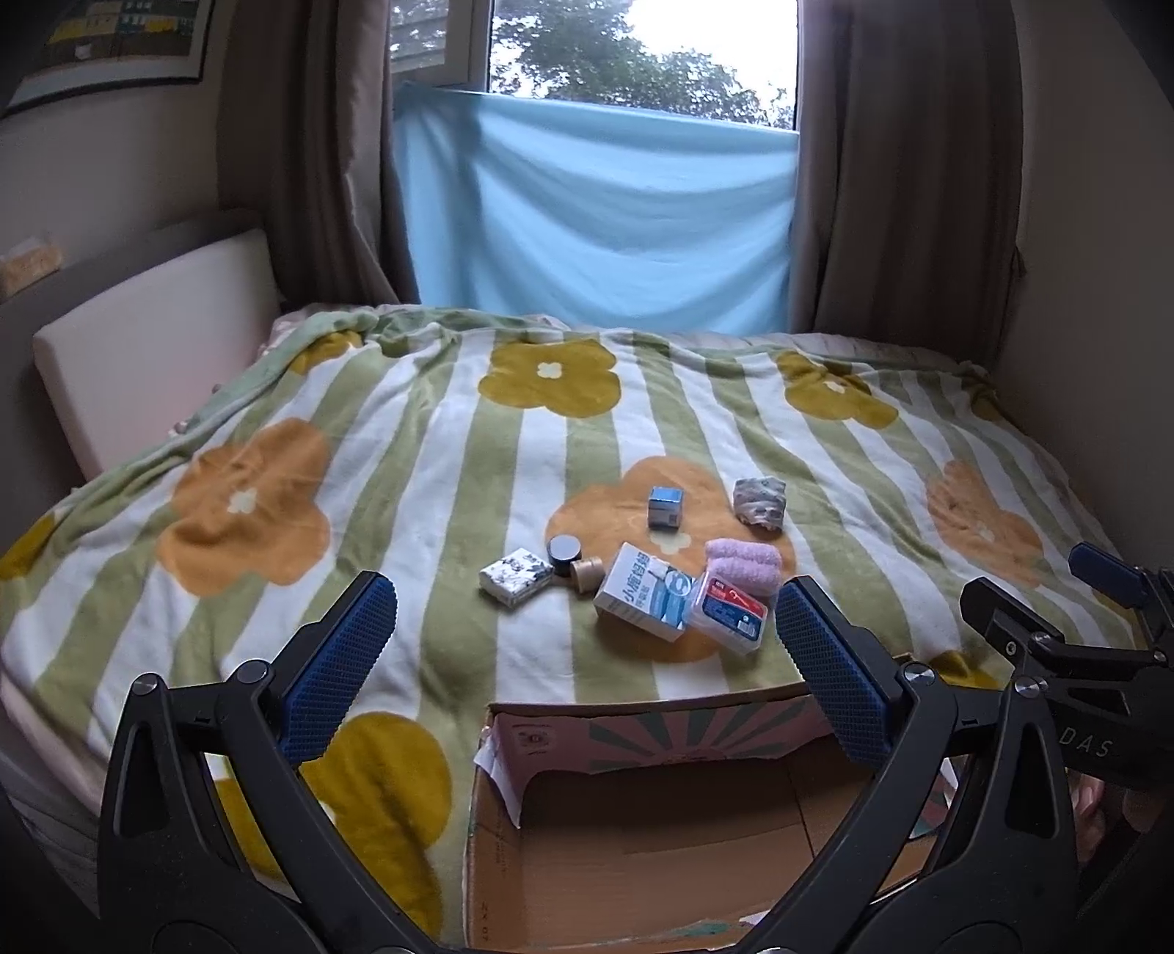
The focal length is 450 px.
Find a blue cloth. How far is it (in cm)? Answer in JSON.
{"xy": [595, 213], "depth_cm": 107.6}
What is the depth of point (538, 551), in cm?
48.5
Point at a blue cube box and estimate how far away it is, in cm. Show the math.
Location: (665, 507)
Opposite edges: (663, 531), (666, 487)
Size in the image = sqrt((666 - 663)^2 + (531 - 487)^2) = 44 px
True size ≈ 5.1 cm
Depth = focal length * true size / size in the image = 450 * 5.1 / 44 = 52.2 cm
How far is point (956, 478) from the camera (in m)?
0.577
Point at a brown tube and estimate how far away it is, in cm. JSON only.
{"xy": [588, 573], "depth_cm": 42.8}
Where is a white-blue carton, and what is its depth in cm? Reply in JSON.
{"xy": [644, 602], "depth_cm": 38.6}
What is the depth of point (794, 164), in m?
0.953
